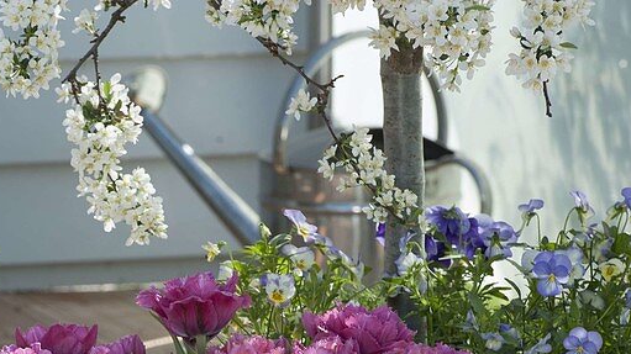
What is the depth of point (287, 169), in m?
4.535
